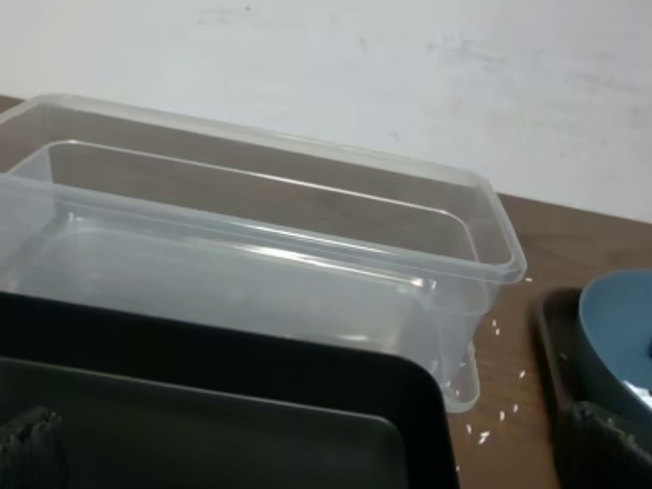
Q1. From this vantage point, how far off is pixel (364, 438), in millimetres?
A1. 295 mm

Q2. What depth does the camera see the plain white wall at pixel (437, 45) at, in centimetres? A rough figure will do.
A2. 55 cm

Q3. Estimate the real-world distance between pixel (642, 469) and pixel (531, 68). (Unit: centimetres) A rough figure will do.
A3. 55 cm

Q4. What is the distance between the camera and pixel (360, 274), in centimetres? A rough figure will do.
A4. 28 cm

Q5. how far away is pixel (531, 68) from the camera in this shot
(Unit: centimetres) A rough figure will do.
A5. 55 cm

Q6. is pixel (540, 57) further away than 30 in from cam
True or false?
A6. false

